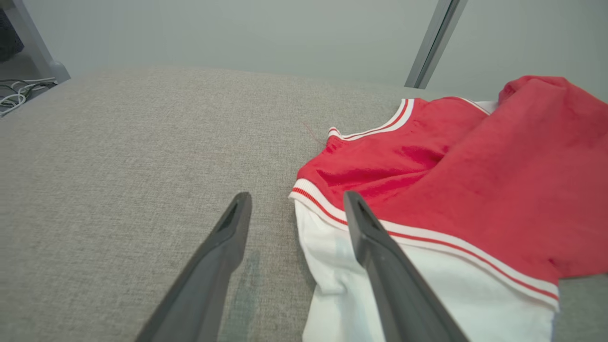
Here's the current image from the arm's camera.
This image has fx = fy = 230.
### Find the difference in distance from the camera, the spot at pixel x=131, y=137 versus the garment located at x=474, y=181. (in cm) Round it. Digits only.
3

### How far away does the spot at pixel x=503, y=184 sit from the point where this was shot, in cm? Round it. Digits only.
18

### the depth at the spot at pixel x=528, y=68, in cm? Round it. Digits only.
59

### Tell me how far into the scene the spot at pixel x=324, y=128 sits, measured from the camera. (in cm) Round it. Digits only.
23

### please estimate depth for the spot at pixel x=284, y=293
(in cm) Round it. Digits only.
12

